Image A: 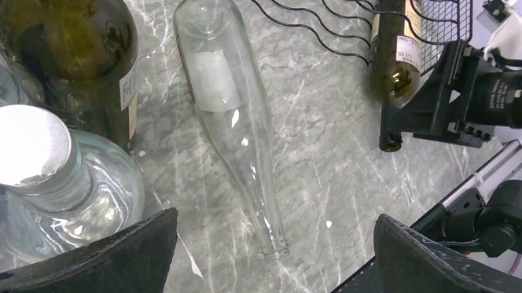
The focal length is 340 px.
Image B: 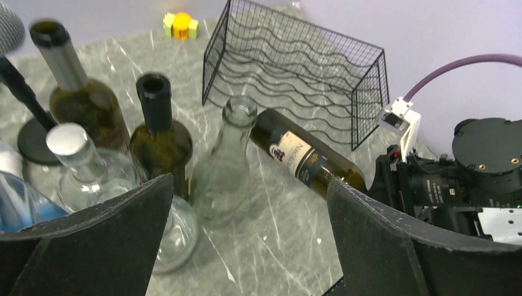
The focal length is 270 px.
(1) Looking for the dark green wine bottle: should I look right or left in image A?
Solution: right
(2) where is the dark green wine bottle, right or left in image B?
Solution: left
